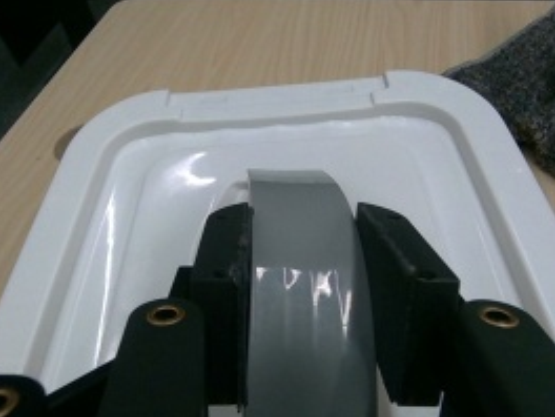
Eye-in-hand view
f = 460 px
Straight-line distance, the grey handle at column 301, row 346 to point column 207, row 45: 44.3cm.
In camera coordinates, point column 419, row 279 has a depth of 7.3cm.
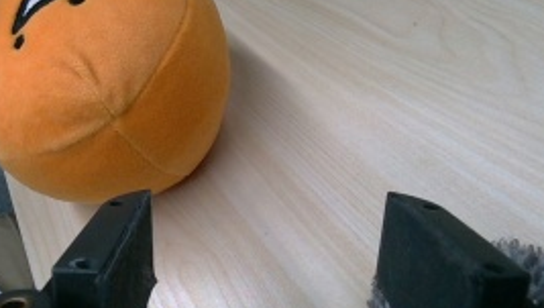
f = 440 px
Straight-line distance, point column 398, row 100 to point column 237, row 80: 9.1cm.
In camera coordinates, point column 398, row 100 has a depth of 22.1cm.
